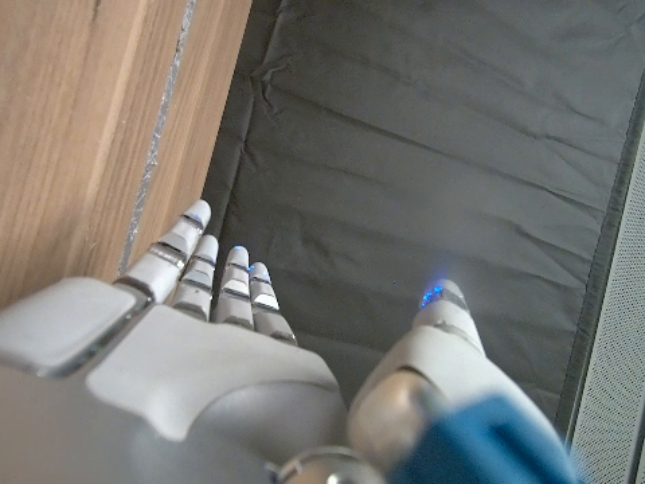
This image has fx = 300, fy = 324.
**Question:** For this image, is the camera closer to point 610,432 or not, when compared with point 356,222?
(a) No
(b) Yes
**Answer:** a

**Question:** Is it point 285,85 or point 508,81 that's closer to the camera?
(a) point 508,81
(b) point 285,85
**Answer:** b

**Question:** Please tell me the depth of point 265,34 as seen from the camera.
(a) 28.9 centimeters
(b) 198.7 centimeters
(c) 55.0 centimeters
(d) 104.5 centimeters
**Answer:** c

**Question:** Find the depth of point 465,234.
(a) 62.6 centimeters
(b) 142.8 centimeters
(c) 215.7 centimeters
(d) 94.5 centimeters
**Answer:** a

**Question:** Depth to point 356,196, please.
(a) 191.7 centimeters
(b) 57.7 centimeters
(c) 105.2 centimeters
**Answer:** b

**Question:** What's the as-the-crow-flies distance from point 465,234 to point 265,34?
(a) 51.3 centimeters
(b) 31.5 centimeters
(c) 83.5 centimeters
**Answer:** a

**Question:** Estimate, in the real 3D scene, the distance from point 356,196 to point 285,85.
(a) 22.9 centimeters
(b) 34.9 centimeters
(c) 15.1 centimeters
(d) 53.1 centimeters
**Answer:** a

